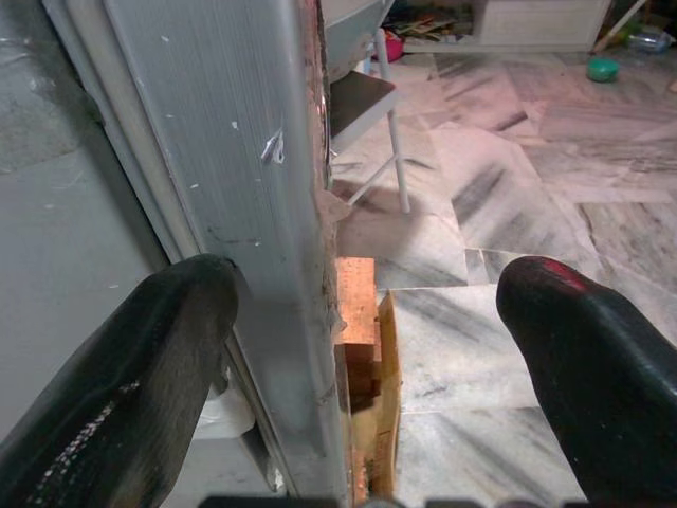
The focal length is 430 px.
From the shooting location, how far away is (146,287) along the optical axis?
2.99 inches

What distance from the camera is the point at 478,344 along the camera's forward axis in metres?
0.918

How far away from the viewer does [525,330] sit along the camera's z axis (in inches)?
3.56

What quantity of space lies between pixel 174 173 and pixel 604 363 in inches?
3.29

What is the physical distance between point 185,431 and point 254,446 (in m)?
0.120

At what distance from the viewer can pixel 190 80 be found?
0.243 feet

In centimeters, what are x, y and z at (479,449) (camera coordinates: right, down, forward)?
(25.2, 35.3, 77.9)

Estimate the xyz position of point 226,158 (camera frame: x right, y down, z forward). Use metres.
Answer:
(-0.022, -0.019, 0.083)

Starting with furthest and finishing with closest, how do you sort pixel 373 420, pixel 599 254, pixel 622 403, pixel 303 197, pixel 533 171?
pixel 533 171, pixel 599 254, pixel 373 420, pixel 303 197, pixel 622 403

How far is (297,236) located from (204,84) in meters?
0.037

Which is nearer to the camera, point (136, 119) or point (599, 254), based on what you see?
point (136, 119)

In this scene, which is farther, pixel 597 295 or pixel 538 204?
pixel 538 204

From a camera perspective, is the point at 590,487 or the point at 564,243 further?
the point at 564,243

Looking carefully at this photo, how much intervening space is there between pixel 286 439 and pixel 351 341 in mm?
551

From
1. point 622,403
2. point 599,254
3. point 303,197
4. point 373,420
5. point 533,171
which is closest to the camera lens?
point 622,403

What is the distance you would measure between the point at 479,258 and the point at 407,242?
0.185 m

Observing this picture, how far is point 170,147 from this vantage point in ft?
0.268

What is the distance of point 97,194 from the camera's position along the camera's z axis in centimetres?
8.6

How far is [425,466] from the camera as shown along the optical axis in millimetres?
761

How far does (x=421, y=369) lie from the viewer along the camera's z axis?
882 millimetres

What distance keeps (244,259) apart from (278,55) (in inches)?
1.83

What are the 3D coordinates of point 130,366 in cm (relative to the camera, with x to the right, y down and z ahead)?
(-3.0, 1.6, 6.1)

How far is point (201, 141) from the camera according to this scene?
81mm
